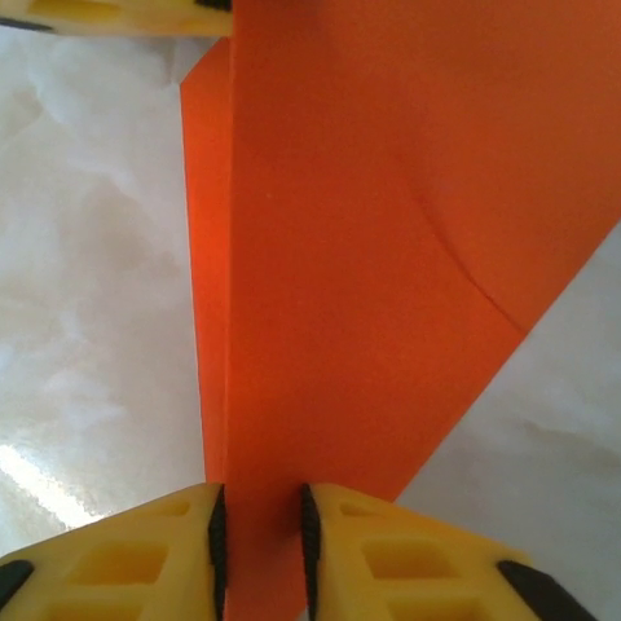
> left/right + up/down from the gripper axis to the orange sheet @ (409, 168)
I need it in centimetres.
right 3.0, up 5.4
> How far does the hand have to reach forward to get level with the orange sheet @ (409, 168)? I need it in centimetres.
4.0
